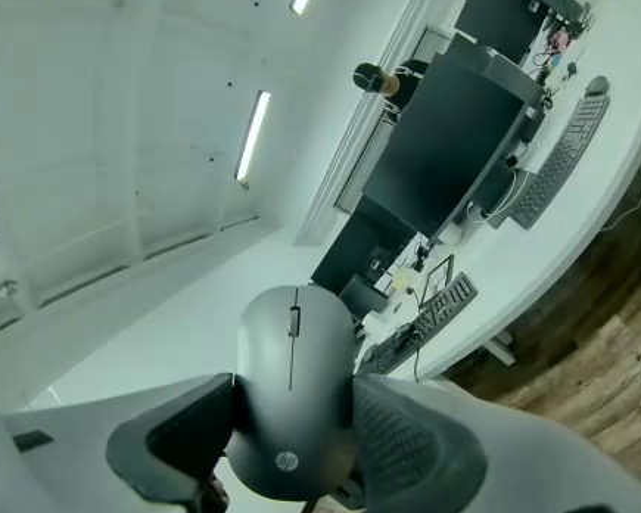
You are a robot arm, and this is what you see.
Question: Seen from the camera, which is farther off, the mouse at 293,357 or pixel 397,400? Answer in a sentence.
Answer: As for the mouse at 293,357 and pixel 397,400, the farther away is the mouse at 293,357.

Question: Between pixel 366,154 and pixel 358,260, which is nearer the lens? Answer in a sentence.
Answer: From the camera's viewpoint, the closer of pixel 358,260 and pixel 366,154 is pixel 358,260.

Question: From the camera, how far is pixel 232,93? No need to be exact. Answer in a sentence.
Answer: The camera's distance to pixel 232,93 comes out to 2.4 metres.

Question: Pixel 243,214 or pixel 377,398, farther from camera? Answer in a sentence.
Answer: Ranking pixel 243,214 and pixel 377,398 by depth, the farther comes out as pixel 243,214.

Question: If I'm looking through this camera, how far away is pixel 372,271? No need to be exact. Answer in a sentence.
Answer: As far as I can tell, pixel 372,271 is 1.4 metres from the camera.

